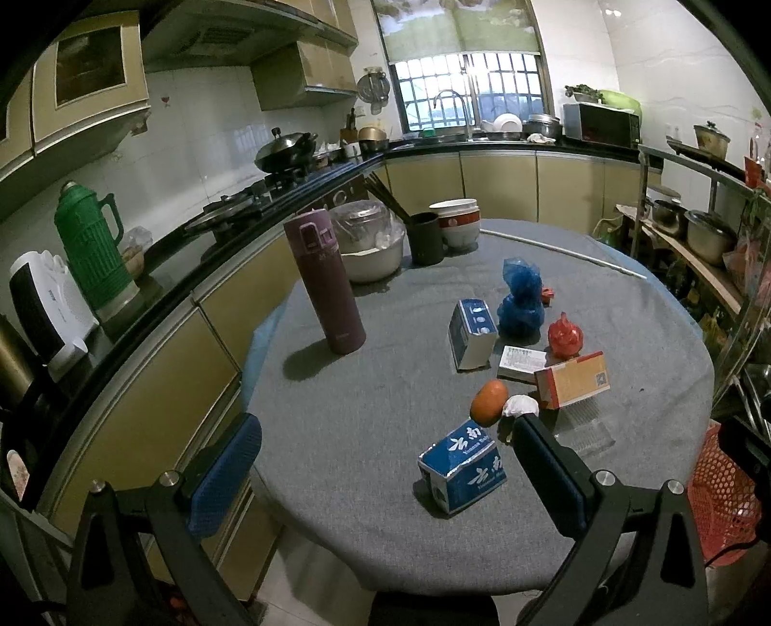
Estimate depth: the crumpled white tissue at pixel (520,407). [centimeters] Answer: 29.2 cm
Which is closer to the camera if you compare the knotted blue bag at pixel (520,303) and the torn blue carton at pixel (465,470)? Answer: the torn blue carton
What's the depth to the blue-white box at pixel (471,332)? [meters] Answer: 0.374 m
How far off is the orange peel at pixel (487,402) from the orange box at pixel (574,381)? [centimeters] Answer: 10.5 cm
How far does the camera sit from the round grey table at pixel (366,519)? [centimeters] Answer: 26.3 cm
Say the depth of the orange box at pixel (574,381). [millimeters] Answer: 279 mm
